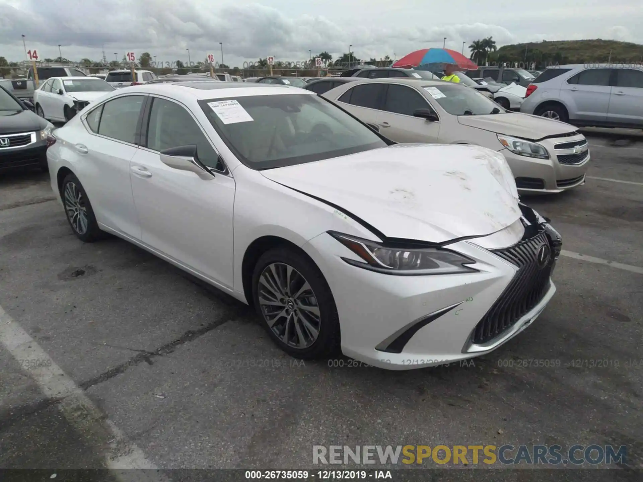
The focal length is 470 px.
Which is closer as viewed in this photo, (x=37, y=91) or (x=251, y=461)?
(x=251, y=461)

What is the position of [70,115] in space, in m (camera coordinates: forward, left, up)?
(6.36, 3.41, 1.71)

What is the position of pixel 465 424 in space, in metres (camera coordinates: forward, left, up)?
(2.43, -0.75, -0.96)

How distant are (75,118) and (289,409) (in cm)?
393

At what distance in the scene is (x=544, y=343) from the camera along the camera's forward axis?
3109mm

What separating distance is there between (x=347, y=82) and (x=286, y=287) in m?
6.21

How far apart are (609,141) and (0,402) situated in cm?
1316

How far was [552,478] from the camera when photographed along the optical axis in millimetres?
2123

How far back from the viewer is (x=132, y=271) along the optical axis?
4.29 m

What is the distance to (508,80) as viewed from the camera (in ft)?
72.9

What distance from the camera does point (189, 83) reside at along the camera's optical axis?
402 centimetres

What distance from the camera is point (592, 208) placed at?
6180mm

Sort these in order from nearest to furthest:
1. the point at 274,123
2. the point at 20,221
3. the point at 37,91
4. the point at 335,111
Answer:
the point at 274,123 < the point at 335,111 < the point at 20,221 < the point at 37,91

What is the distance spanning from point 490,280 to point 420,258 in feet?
1.22

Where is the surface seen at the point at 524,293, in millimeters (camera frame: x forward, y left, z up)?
(2627, -1142, -296)

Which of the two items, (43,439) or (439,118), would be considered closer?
(43,439)

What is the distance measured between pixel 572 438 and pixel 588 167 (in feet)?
24.1

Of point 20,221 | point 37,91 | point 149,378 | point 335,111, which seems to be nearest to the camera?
point 149,378

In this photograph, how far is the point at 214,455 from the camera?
2248 millimetres

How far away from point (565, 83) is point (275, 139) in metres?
10.8

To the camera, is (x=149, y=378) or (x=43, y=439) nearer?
(x=43, y=439)

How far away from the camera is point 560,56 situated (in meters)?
60.6

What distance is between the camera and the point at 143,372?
2.86 meters
